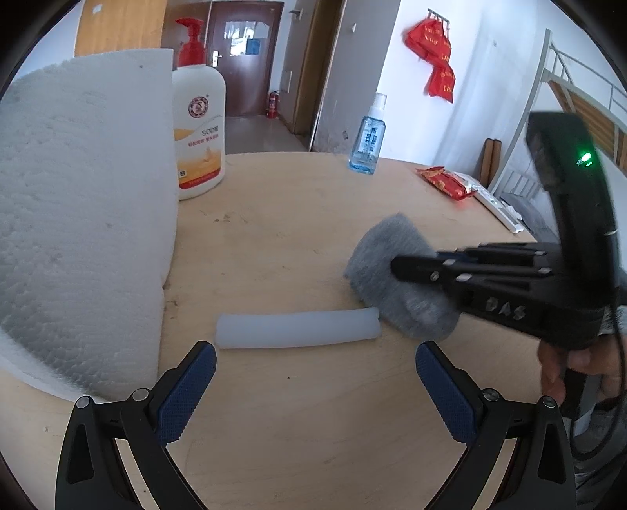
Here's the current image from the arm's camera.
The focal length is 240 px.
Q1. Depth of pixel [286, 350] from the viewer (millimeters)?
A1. 146 mm

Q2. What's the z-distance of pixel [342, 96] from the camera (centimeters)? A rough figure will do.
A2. 148 cm

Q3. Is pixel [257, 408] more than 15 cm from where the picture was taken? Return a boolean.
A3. false

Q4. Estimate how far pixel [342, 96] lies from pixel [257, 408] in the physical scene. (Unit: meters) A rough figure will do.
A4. 1.99 m

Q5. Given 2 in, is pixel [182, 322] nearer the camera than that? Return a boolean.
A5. false

